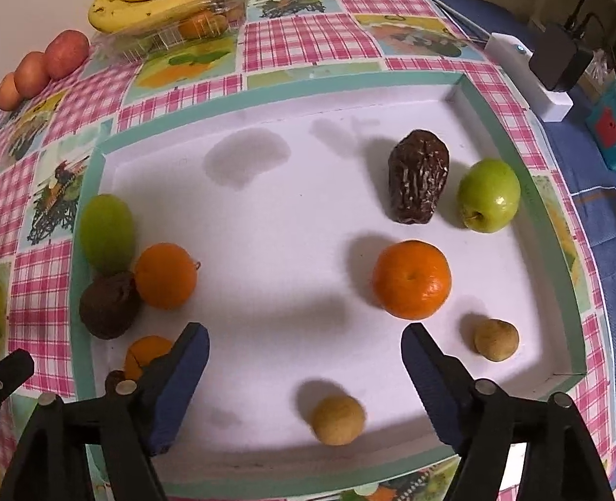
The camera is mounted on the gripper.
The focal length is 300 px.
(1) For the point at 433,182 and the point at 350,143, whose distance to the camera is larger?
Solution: The point at 350,143 lies farther out.
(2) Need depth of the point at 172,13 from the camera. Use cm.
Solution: Maybe 20.3 cm.
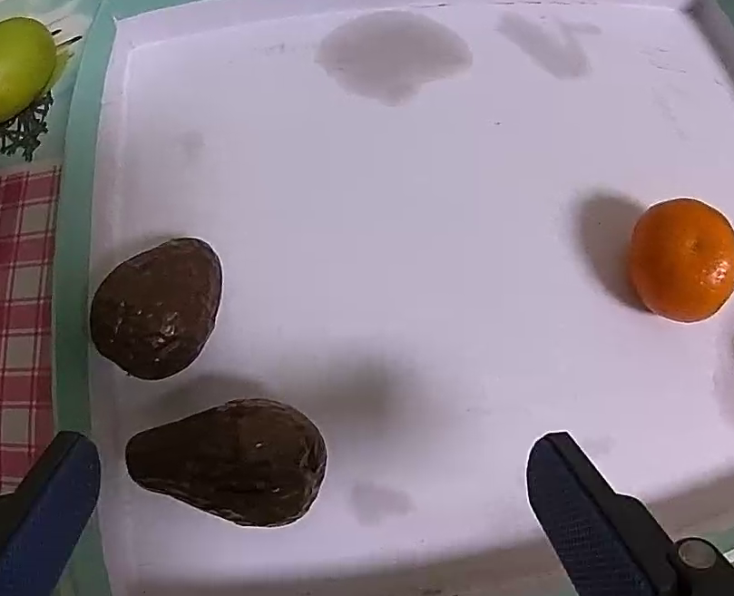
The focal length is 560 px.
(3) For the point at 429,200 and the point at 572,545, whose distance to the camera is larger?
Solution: The point at 429,200 lies farther out.
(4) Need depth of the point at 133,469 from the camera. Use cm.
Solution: Maybe 13.6 cm.
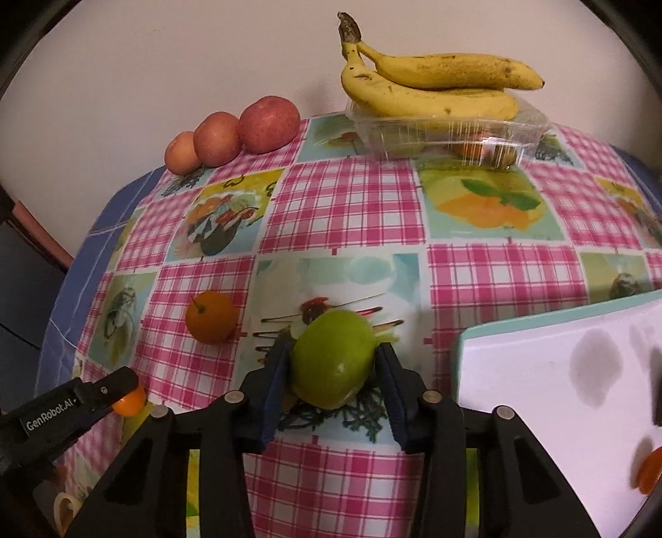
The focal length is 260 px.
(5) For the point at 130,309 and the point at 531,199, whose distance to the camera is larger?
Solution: The point at 130,309 lies farther out.
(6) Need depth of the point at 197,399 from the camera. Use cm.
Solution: Maybe 14.5 cm.
